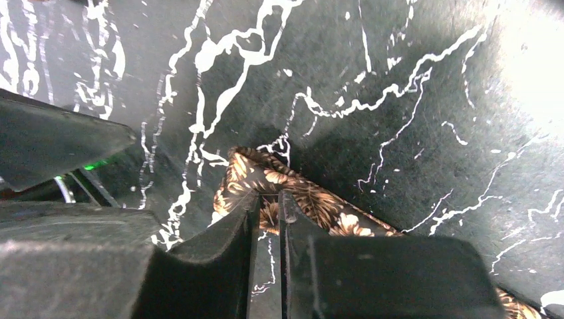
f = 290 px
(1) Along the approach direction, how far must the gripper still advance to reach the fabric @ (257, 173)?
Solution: 1.0 cm
